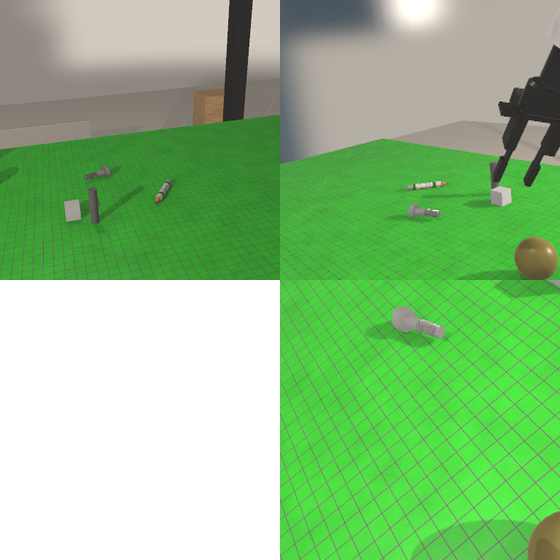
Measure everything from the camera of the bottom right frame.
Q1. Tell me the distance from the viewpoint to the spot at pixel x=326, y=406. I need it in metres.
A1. Roughly 0.436 metres.

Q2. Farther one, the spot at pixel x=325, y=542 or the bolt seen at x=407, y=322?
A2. The more distant is the bolt seen at x=407, y=322.

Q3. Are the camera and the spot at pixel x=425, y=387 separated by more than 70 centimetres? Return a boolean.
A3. False

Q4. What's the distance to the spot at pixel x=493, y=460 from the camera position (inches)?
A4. I'd say 11.4 inches.

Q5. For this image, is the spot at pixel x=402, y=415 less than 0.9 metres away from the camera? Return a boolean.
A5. True

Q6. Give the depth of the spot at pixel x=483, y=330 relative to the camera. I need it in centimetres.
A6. 37.7 centimetres, roughly.

